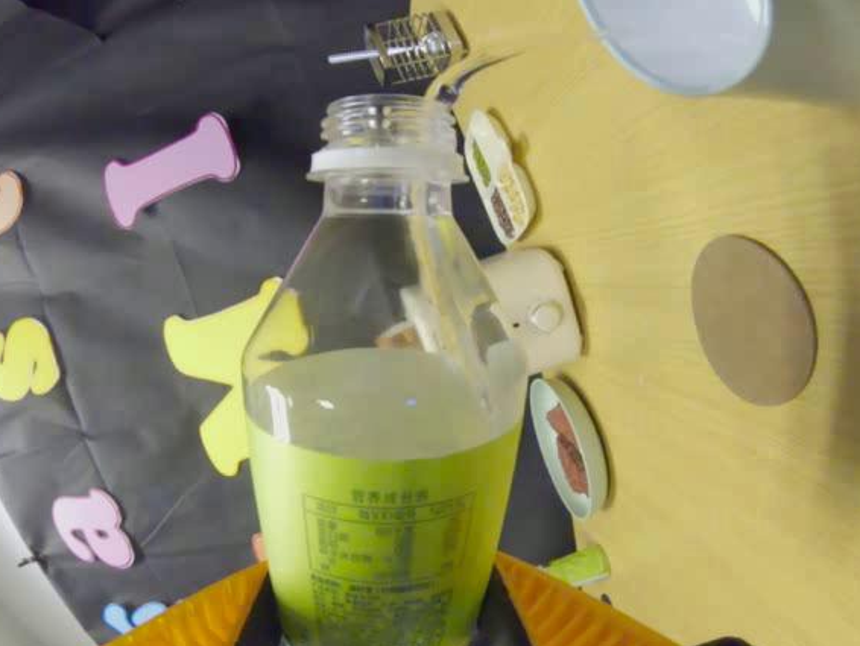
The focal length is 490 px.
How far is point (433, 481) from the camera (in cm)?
8.5
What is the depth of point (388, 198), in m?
0.093
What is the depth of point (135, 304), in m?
0.797
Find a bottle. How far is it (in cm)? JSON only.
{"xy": [385, 377], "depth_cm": 8.5}
